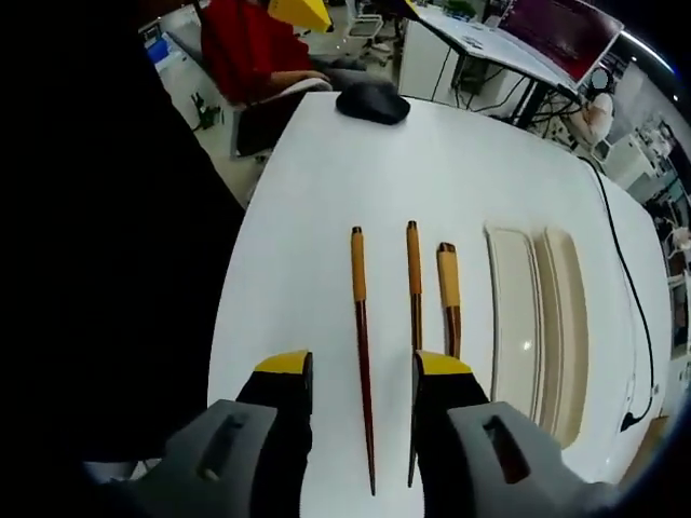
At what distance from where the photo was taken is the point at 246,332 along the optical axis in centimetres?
15.9

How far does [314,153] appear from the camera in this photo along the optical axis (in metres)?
0.23

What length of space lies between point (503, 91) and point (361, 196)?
2051mm

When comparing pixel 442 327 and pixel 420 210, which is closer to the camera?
pixel 442 327

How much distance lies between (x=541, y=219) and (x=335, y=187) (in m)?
0.24

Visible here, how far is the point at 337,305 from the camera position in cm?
17.0

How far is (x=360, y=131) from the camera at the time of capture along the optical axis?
0.25 meters

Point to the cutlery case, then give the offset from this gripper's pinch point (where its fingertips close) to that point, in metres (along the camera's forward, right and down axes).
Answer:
(537, 324), offset (0.031, 0.158, 0.011)

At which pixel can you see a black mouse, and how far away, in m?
(371, 103), 0.245 m

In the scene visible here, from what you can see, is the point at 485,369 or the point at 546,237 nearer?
the point at 485,369

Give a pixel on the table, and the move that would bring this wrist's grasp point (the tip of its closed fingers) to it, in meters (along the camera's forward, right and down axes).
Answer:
[323,174], offset (0.093, -0.045, -0.136)

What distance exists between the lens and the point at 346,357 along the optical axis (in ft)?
0.51

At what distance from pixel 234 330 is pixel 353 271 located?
11.0cm

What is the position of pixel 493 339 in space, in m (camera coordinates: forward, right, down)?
(0.157, 0.115, 0.072)

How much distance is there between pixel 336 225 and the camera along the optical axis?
0.20 metres

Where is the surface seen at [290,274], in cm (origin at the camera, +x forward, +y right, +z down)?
(17.9, -5.3, 1.7)

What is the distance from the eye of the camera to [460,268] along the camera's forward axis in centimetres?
18.3

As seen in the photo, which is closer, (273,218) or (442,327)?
(442,327)

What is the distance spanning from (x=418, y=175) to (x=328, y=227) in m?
0.11

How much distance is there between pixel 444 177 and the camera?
8.79 inches
